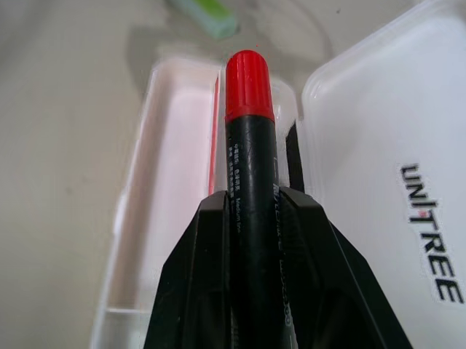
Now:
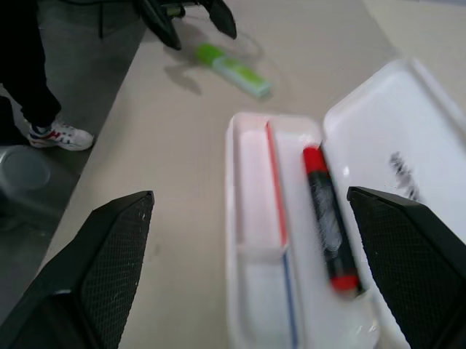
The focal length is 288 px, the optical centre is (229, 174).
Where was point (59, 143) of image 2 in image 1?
out of view
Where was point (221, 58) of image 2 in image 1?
out of view
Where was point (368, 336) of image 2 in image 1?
out of view
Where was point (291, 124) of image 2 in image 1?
hidden
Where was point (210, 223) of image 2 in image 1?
[95, 238]
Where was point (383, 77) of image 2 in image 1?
[412, 27]
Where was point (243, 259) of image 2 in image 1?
[137, 309]
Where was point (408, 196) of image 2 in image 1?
[422, 248]
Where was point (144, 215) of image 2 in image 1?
on the gripper
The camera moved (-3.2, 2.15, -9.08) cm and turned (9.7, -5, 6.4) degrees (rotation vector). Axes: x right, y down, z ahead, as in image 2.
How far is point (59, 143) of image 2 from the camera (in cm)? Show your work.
Match in image 1: out of view, so can't triangulate
Depth ≈ 138.4 cm
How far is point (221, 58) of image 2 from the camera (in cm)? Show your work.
Match in image 1: out of view, so can't triangulate
Depth ≈ 35.1 cm
